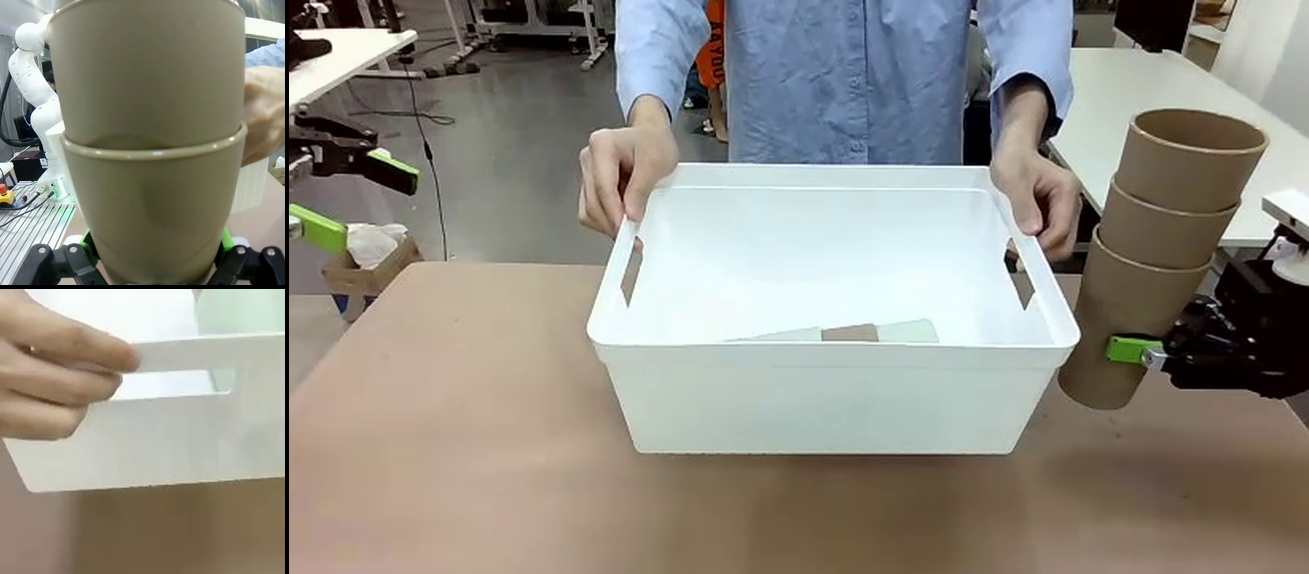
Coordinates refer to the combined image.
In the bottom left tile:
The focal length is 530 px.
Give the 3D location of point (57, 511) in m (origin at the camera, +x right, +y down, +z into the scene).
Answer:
(-0.094, 0.088, 0.573)

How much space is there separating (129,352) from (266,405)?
110 mm

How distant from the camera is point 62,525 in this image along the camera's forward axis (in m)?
0.56

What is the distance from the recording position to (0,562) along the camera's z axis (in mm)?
539

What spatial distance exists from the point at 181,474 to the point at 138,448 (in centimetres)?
4.2

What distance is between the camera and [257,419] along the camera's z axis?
33.5cm

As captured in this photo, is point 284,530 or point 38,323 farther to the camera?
point 284,530

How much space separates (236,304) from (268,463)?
13.2cm

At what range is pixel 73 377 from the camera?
0.843 feet

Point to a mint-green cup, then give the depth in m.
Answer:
[247,305], 0.406 m

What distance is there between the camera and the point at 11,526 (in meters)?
0.57

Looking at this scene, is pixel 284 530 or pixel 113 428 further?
pixel 284 530

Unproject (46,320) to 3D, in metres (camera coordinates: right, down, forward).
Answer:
(-0.045, -0.051, 0.241)

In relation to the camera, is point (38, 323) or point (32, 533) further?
point (32, 533)

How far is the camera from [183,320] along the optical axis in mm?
522

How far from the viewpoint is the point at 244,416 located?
331 mm

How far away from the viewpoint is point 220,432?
344 millimetres

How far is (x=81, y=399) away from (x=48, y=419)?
0.062 ft
